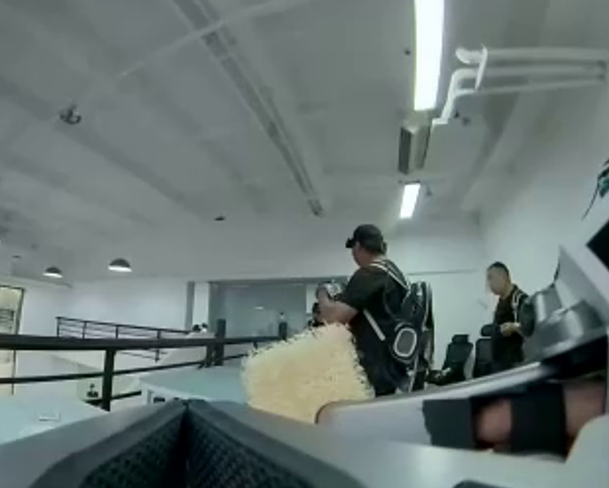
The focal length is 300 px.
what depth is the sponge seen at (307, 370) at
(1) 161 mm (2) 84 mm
1
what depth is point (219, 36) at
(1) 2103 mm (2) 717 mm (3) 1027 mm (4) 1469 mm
1
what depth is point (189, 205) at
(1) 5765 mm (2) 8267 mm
1
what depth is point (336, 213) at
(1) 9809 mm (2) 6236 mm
2
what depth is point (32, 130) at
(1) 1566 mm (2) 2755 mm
2
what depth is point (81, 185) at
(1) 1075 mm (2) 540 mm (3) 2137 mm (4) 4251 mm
4
